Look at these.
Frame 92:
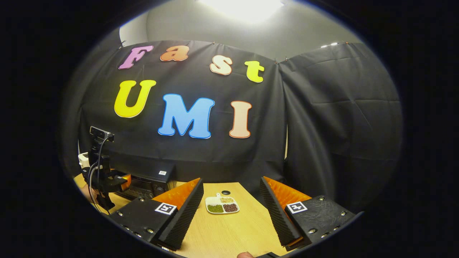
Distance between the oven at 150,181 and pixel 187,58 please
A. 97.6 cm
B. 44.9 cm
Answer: A
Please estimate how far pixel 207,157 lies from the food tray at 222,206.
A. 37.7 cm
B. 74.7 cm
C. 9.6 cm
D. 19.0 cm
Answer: A
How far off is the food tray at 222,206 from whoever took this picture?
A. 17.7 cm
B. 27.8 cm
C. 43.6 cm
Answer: C
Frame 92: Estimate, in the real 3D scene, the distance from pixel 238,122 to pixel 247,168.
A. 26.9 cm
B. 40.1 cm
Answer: B
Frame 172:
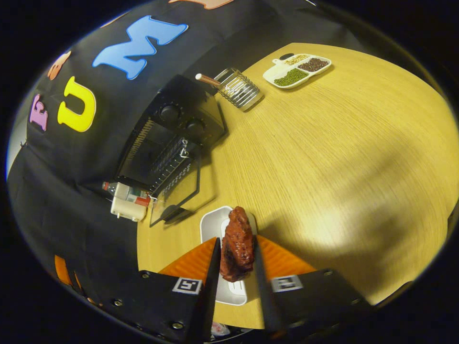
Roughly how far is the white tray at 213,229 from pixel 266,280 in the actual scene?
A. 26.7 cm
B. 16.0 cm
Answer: B
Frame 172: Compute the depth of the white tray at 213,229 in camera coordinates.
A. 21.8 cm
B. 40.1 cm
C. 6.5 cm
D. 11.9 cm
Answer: A
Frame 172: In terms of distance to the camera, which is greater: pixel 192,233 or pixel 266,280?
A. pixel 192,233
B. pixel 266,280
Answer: A
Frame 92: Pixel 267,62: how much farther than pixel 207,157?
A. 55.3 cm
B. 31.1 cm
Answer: B
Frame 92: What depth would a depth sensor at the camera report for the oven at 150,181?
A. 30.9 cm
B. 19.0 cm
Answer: A
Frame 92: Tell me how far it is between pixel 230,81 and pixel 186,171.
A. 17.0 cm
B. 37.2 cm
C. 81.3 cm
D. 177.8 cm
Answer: C
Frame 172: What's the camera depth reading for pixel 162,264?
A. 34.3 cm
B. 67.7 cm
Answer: A
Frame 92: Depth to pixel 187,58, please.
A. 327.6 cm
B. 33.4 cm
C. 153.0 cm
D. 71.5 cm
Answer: D
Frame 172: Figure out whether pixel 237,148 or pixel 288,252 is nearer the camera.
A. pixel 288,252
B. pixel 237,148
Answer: A
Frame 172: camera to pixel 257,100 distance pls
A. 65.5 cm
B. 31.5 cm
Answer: B
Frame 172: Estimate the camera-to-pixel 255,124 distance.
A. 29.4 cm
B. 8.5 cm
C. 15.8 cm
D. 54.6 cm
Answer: A
